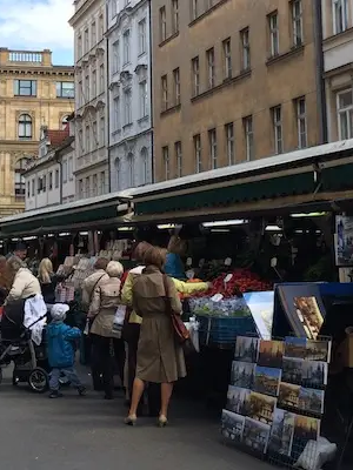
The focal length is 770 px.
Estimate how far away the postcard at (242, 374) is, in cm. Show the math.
Edges: (244, 361), (240, 387)
Real span ~ 25.8 cm
Apparent span = sqrt((244 - 240)**2 + (387 - 361)**2) = 26 px
Depth = focal length * real span / apparent span = 770 * 25.8 / 26 = 764.1 cm
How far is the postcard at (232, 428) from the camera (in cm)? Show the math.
Edges: (232, 411), (232, 441)
Real span ~ 29.6 cm
Apparent span = 441 - 411 = 30 px
Depth = focal length * real span / apparent span = 770 * 29.6 / 30 = 759.7 cm
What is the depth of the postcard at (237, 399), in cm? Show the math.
Edges: (239, 387), (233, 412)
Real span ~ 25.4 cm
Apparent span = sqrt((239 - 233)**2 + (412 - 387)**2) = 26 px
Depth = focal length * real span / apparent span = 770 * 25.4 / 26 = 752.2 cm
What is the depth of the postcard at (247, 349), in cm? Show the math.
Edges: (246, 336), (246, 361)
Real span ~ 25.1 cm
Apparent span = 361 - 336 = 25 px
Depth = focal length * real span / apparent span = 770 * 25.1 / 25 = 773.1 cm
